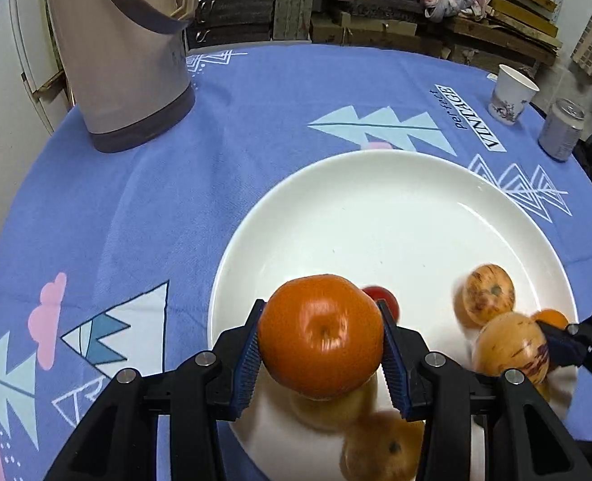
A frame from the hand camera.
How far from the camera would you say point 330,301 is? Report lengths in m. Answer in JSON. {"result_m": 0.090}
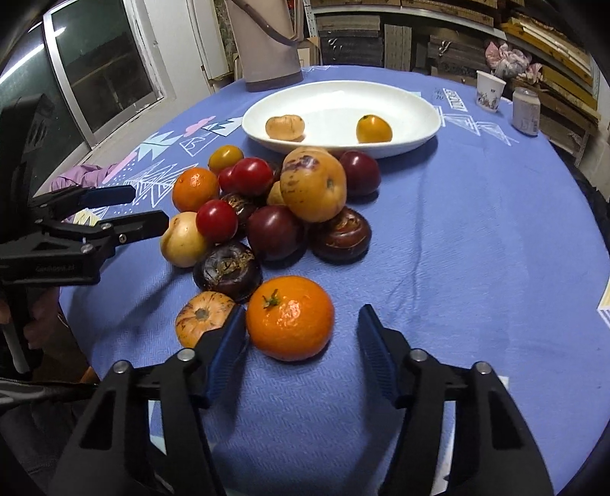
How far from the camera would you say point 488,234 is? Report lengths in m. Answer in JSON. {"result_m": 0.148}
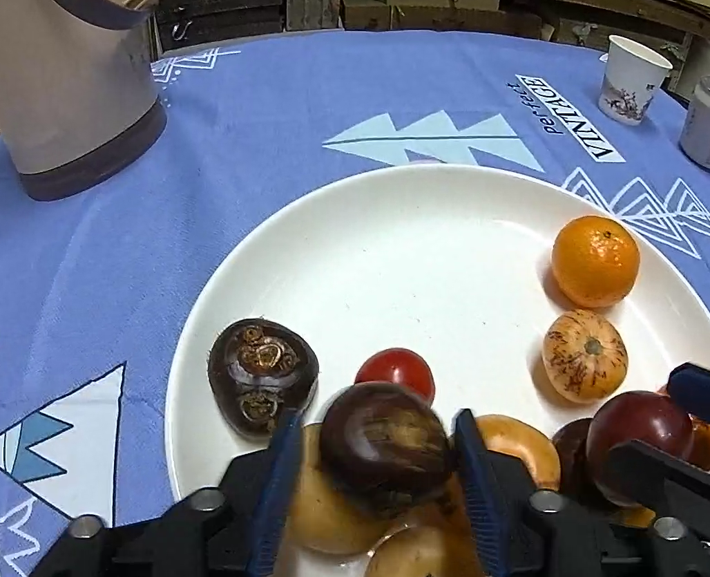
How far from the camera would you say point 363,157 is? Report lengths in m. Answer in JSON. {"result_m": 0.300}
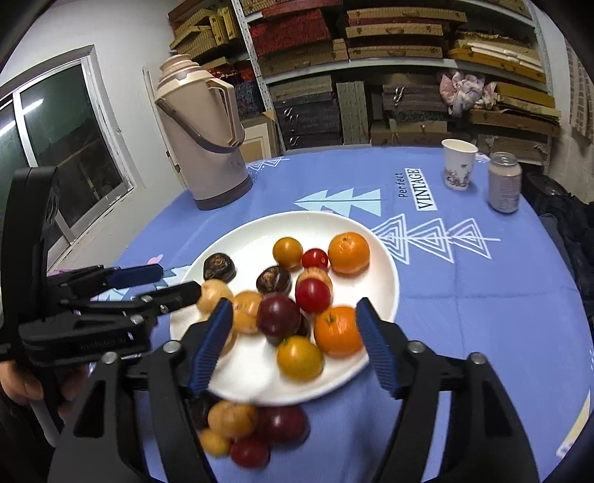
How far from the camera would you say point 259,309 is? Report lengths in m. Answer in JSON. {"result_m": 0.182}
